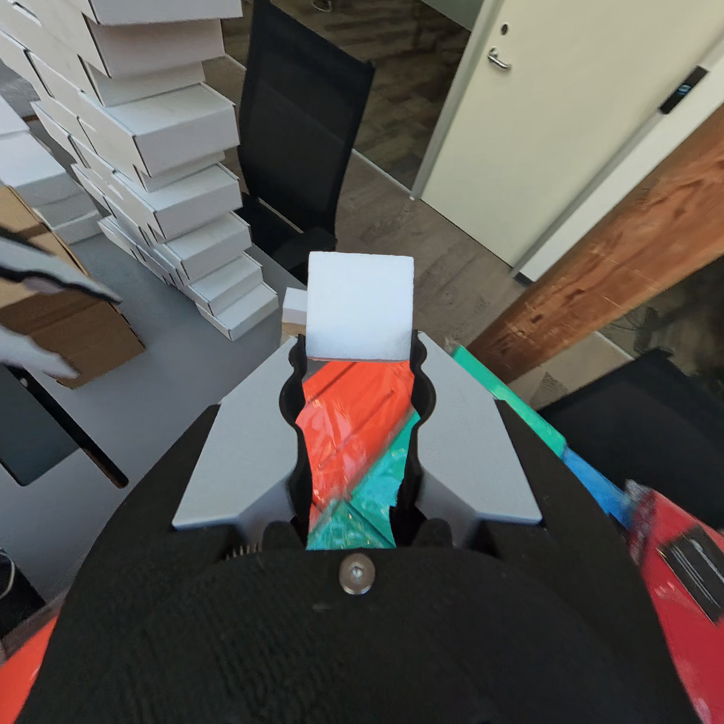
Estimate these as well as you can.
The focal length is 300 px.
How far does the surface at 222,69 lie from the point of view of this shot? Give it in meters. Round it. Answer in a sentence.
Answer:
Seen from the camera, the surface at 222,69 lies at a depth of 2.61m.
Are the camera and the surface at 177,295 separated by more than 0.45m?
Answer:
yes
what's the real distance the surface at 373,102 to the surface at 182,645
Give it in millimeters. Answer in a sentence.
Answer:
The surface at 373,102 and the surface at 182,645 sit about 3884mm from each other.
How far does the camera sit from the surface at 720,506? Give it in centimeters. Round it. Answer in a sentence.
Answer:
The surface at 720,506 has a depth from the camera of 71cm.
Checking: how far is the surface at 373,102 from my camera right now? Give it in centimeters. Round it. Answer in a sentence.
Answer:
The surface at 373,102 sits 296cm from the camera.
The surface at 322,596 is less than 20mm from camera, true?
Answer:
no
